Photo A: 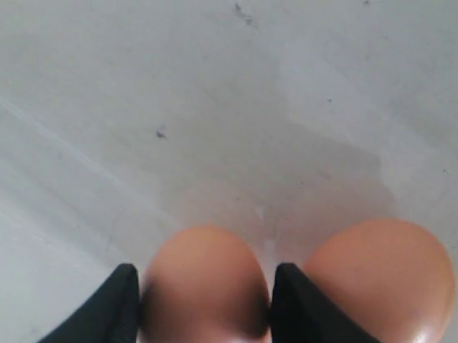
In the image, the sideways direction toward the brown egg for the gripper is right.
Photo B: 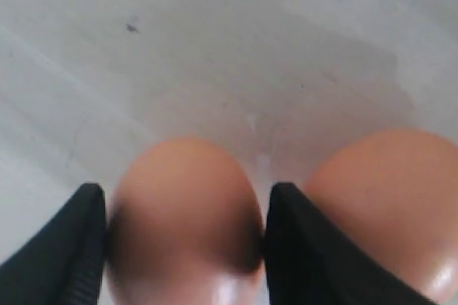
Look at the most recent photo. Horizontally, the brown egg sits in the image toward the right.
